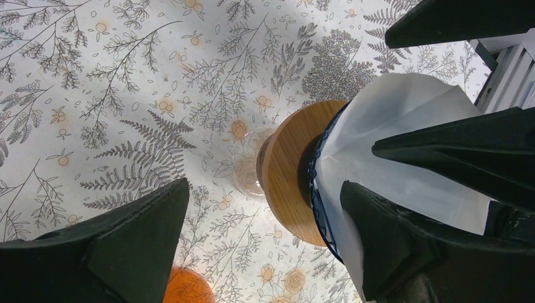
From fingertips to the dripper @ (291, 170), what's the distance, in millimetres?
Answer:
31 millimetres in a straight line.
